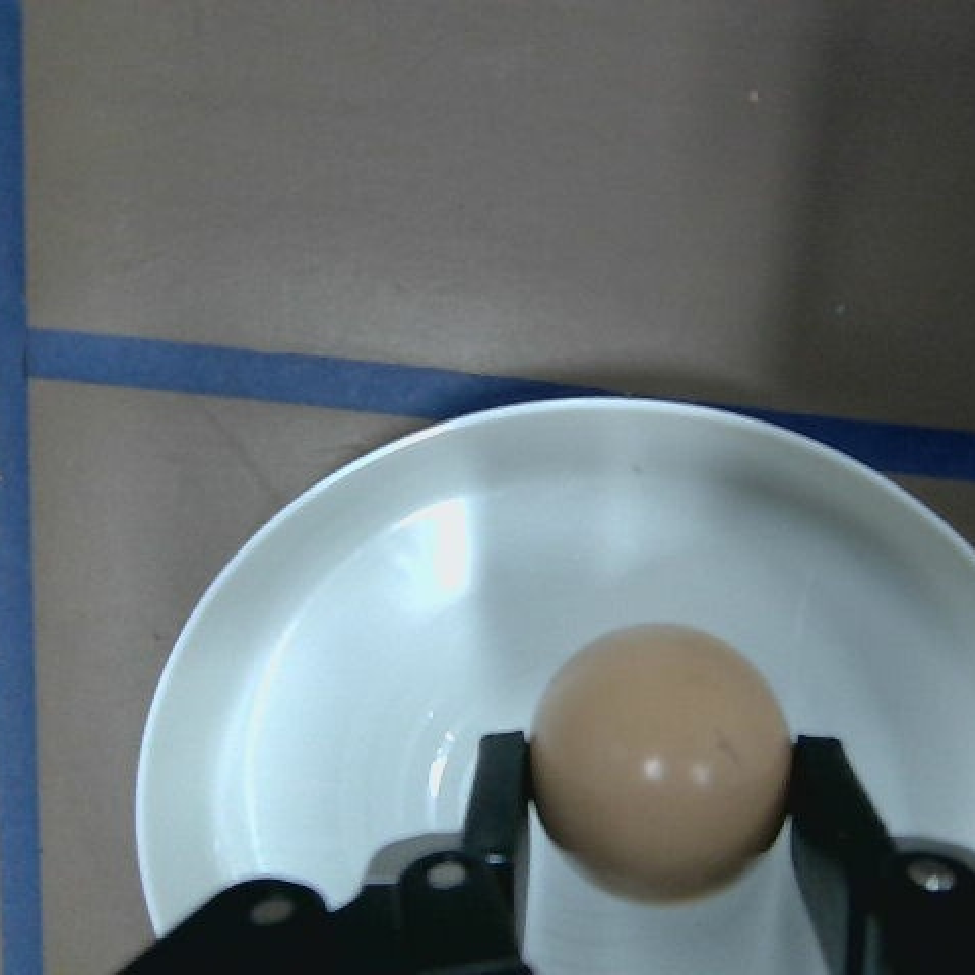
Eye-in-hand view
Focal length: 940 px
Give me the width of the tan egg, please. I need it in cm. 4.0
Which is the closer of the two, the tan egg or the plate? tan egg
